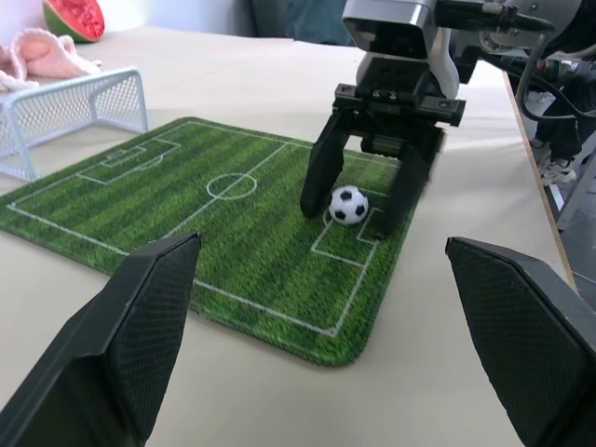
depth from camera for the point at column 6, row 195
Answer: ~23.9 cm
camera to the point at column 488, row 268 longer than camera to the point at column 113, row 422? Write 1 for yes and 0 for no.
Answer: 1
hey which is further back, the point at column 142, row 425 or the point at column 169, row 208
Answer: the point at column 169, row 208
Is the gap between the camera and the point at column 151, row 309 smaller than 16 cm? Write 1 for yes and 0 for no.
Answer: 1
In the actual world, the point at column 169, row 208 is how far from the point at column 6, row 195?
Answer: ~11.3 cm
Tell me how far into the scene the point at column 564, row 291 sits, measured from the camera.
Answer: ~6.7 cm
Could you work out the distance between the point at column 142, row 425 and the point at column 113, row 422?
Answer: ~0.6 cm
